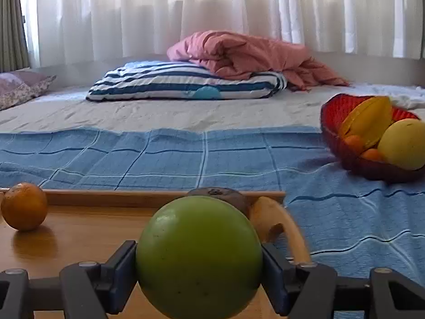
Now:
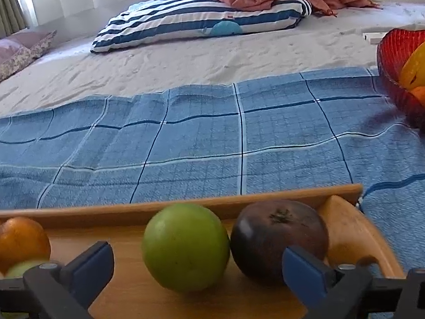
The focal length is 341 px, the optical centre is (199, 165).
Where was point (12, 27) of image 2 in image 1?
[17, 64]
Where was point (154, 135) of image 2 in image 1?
[134, 159]
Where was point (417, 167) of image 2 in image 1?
[337, 190]
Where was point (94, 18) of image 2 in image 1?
[92, 70]
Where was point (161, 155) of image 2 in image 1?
[138, 171]
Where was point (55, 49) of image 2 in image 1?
[53, 93]
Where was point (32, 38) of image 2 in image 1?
[33, 77]
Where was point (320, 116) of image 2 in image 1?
[267, 157]
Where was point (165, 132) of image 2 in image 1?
[143, 158]
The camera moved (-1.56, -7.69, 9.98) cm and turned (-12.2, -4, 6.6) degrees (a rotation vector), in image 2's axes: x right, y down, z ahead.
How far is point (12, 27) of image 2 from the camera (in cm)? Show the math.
In image 1: (17, 64)
Lens distortion: too large to triangulate
Depth ~ 136.8 cm
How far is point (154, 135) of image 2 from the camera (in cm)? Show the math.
In image 1: (134, 159)
Lens distortion: small
Corrected for the turn = (134, 159) rotated by (12.2, 4, -6.6) degrees = (153, 92)
Parallax in y = 92 - 135 = -43 px
Pixels from centre = 92 - 165 = -73 px
Depth = (focal length * move down - pixels from centre * move ahead) / parallax = (341 * (-7.69) - (-73) * 9.98) / (-43) = (-2622.29 - (-728.54)) / (-43) = -1893.75 / (-43) = 44.0 cm
